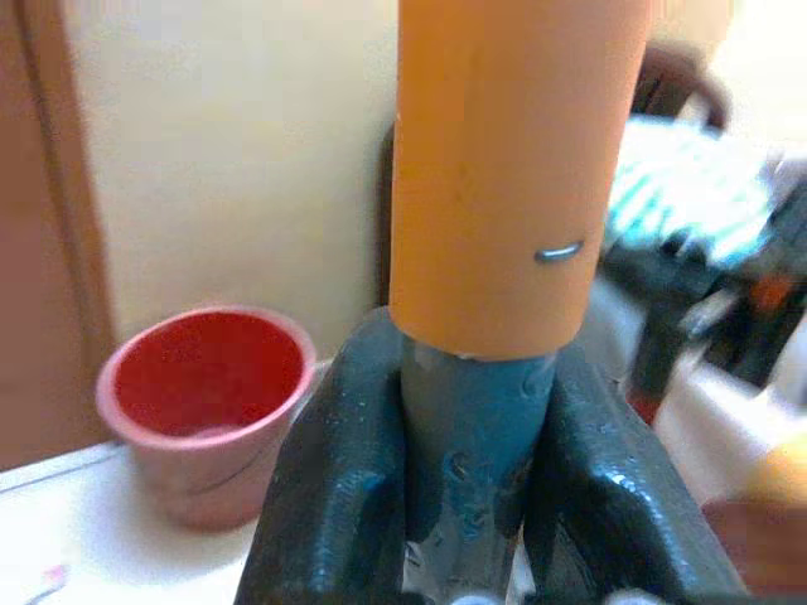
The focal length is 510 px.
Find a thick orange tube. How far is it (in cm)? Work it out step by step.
Location: (517, 87)
Endpoints: (395, 173), (611, 181)
Size in the image = sqrt((611 - 395)**2 + (181 - 173)**2) = 216 px
Actual size ~ 2.6 cm
Depth = focal length * actual size / size in the image = 510 * 2.6 / 216 = 6.1 cm
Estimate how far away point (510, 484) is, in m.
0.068
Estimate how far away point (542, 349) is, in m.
0.060
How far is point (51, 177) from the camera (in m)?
0.624
